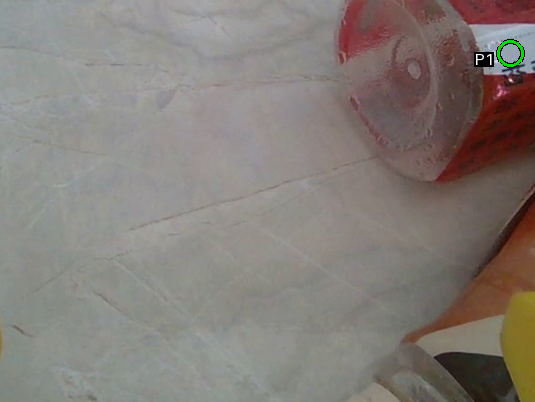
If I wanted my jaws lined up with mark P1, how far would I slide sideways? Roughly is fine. 6 cm right
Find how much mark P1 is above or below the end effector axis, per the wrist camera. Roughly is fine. 4 cm up
